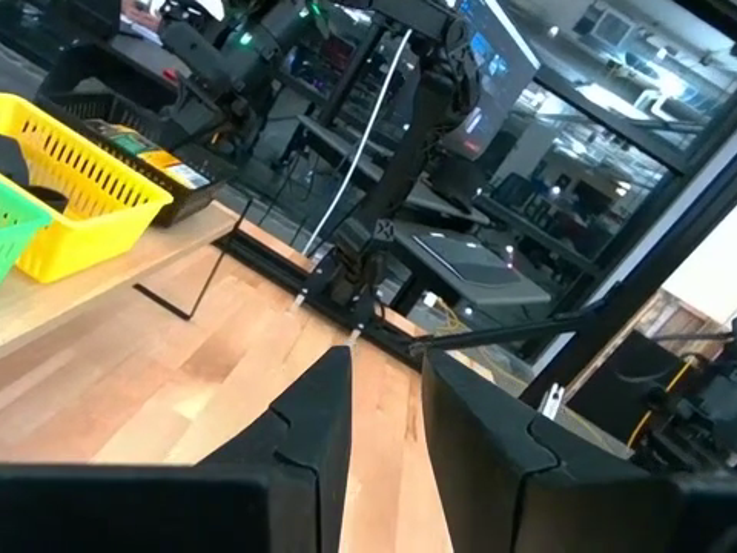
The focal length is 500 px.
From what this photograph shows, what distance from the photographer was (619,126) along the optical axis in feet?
10.767

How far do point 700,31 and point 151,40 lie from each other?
3134 millimetres

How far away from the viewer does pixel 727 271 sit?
9.640ft

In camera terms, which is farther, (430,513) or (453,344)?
(453,344)

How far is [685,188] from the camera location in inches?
126.02

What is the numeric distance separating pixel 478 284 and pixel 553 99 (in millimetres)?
2555

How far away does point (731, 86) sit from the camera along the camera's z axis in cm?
316.8

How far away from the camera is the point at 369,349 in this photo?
829 millimetres

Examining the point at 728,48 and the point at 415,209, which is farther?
the point at 728,48

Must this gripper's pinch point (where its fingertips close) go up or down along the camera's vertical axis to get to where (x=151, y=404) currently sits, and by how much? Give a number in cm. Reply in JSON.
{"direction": "down", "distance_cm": 10.6}

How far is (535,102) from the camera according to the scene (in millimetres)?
3357

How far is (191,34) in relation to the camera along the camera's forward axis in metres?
0.453

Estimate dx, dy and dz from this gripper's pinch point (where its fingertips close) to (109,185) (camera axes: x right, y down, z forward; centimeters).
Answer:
(-20.9, -9.3, 27.3)

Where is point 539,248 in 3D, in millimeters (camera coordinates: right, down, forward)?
(1187, -197, 3552)

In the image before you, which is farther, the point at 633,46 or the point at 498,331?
the point at 633,46

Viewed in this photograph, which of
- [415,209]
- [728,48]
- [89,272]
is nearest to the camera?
[89,272]

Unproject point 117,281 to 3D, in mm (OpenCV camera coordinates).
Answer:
(-183, 4, 351)

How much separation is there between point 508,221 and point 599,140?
0.760 meters

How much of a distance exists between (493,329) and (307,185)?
2616 millimetres

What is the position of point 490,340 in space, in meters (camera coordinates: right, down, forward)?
(0.195, 0.103, 0.812)

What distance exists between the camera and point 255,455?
0.198ft

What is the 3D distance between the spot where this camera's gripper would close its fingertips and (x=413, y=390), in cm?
70.9

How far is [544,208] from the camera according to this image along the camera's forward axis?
11.425 feet

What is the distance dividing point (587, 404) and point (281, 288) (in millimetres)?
3042

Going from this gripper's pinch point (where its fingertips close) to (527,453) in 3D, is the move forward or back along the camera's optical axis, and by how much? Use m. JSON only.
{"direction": "back", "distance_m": 0.046}

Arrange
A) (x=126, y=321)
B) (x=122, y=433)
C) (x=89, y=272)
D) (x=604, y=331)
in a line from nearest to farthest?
(x=89, y=272)
(x=122, y=433)
(x=126, y=321)
(x=604, y=331)

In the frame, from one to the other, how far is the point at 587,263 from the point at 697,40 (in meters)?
1.470
